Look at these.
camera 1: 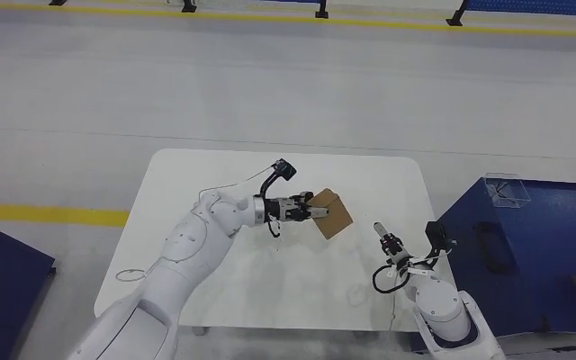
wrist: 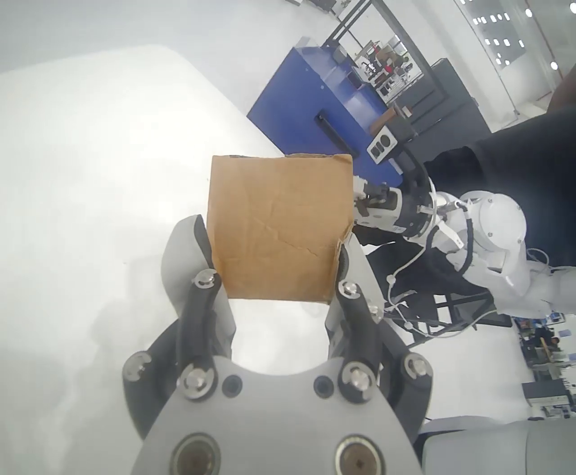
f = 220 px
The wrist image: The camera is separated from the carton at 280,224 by 12 cm.
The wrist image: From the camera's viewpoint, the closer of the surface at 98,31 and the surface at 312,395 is the surface at 312,395.
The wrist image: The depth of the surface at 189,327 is 7 cm.
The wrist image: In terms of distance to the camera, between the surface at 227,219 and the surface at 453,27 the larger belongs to the surface at 453,27.
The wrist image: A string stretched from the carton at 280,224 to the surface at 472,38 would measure 756 cm.
